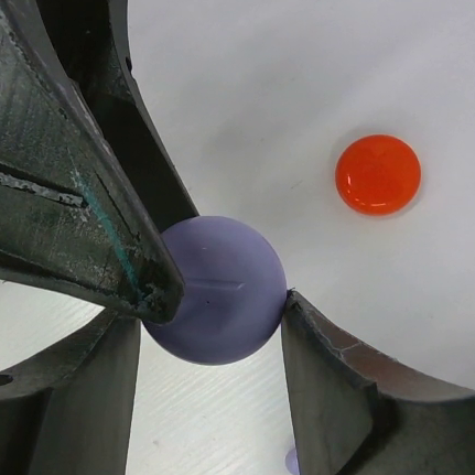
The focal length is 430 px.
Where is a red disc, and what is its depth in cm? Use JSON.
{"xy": [378, 174], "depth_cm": 25.5}
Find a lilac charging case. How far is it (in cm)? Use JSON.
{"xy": [220, 288], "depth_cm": 13.0}
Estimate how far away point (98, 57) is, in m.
0.14
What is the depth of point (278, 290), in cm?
13.4
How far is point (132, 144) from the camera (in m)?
0.15
